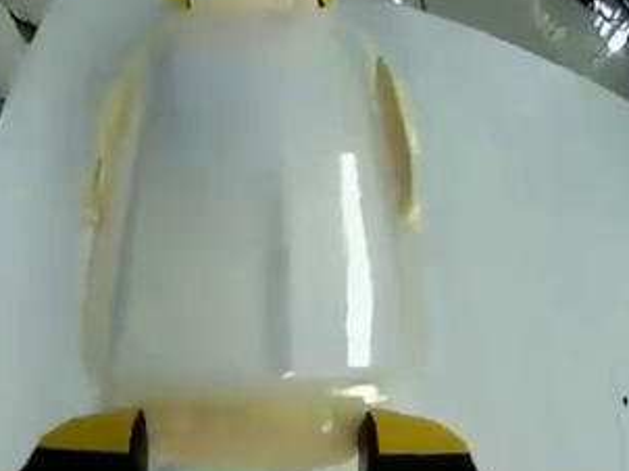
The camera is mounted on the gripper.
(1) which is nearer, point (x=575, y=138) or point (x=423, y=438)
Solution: point (x=423, y=438)
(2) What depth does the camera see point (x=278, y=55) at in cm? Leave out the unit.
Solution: 17.6
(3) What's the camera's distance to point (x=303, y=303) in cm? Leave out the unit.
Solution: 13.9
